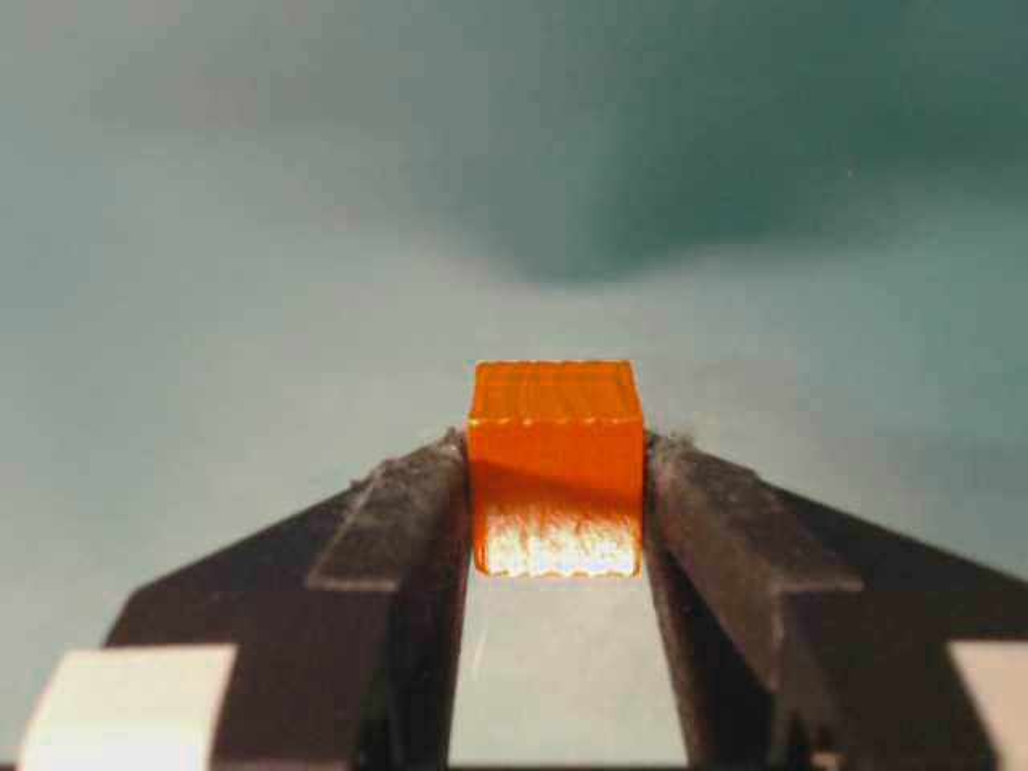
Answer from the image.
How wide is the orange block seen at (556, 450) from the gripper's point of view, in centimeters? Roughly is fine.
2 cm or so.
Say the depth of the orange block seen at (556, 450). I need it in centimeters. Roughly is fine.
Approximately 13 cm.
